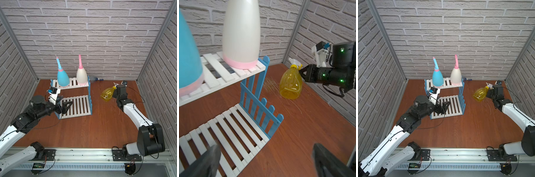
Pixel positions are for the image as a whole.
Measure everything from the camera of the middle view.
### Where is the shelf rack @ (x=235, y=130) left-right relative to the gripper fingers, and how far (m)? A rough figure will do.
0.13 m to the left

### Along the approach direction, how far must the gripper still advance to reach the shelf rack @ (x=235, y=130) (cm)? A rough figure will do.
23 cm

